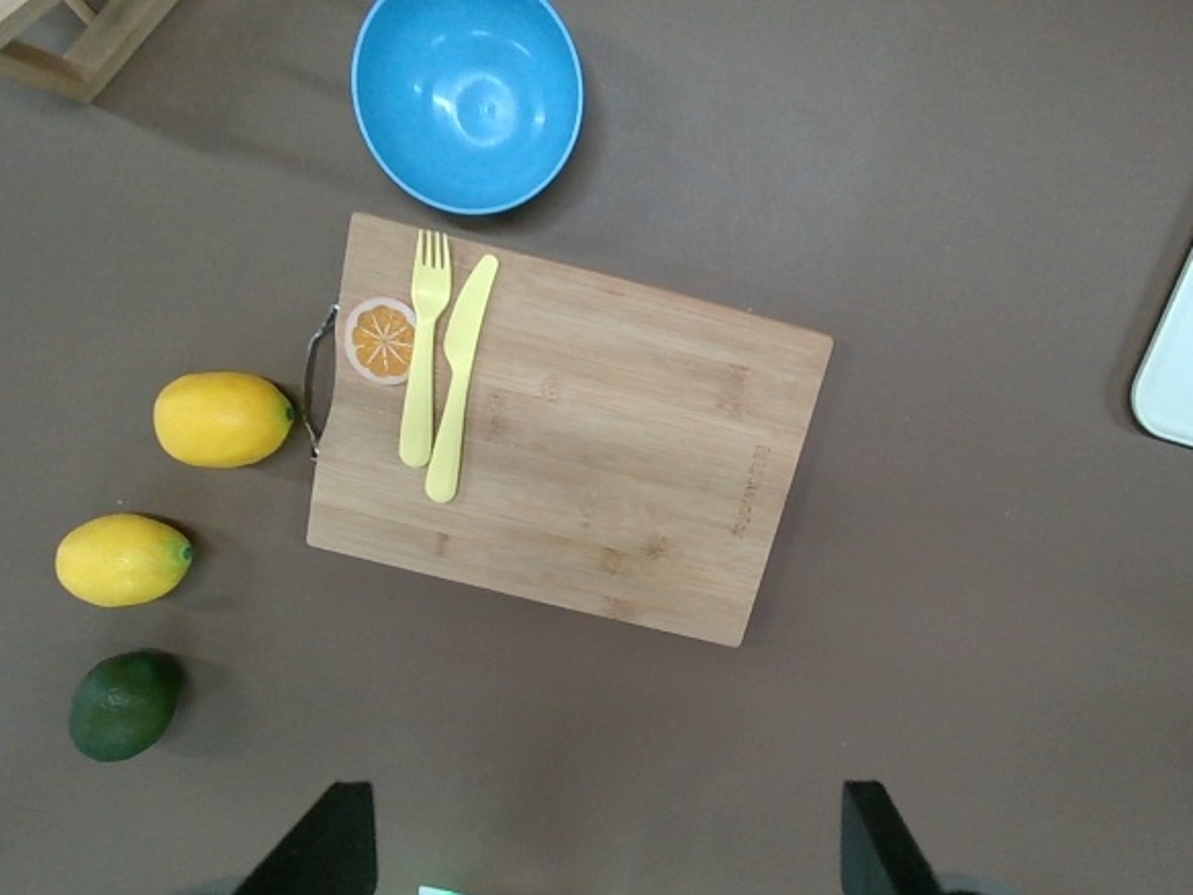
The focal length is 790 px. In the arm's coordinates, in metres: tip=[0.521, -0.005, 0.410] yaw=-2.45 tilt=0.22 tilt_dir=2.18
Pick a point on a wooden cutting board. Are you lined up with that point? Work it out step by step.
Wooden cutting board: pixel (638, 413)
Spot straight below the gripper: (654, 411)
Gap right in the picture ≈ -0.010 m
Gap up in the picture ≈ -0.002 m
Picture right, in the arm's axes = (cos(yaw), sin(yaw)) = (cos(-2.45), sin(-2.45)) = (-0.770, -0.638)
Picture up, in the arm's axes = (-sin(yaw), cos(yaw)) = (0.638, -0.770)
Move = gap right × picture right + gap up × picture up = -0.010 × (-0.770, -0.638) + (-0.002) × (0.638, -0.770) = (0.006, 0.008) m
Goal = tip + move = (0.521, -0.005) + (0.006, 0.008) = (0.527, 0.003) m
Distance to move = √(0.006² + 0.008²) = 0.010 m
Lined up (within 0.02 m)? 0.010 < 0.02, so yes
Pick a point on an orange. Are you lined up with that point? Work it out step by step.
Orange: pixel (378, 327)
Spot straight below the gripper: (654, 411)
Gap right in the picture ≈ -0.183 m
Gap up in the picture ≈ 0.062 m
Picture right, in the arm's axes = (cos(yaw), sin(yaw)) = (cos(-2.45), sin(-2.45)) = (-0.770, -0.638)
Picture up, in the arm's axes = (-sin(yaw), cos(yaw)) = (0.638, -0.770)
Move = gap right × picture right + gap up × picture up = -0.183 × (-0.770, -0.638) + 0.062 × (0.638, -0.770) = (0.180, 0.069) m
Goal = tip + move = (0.521, -0.005) + (0.180, 0.069) = (0.701, 0.064) m
Distance to move = √(0.180² + 0.069²) = 0.193 m
Lined up (within 0.02 m)? 0.193 ≥ 0.02, so no
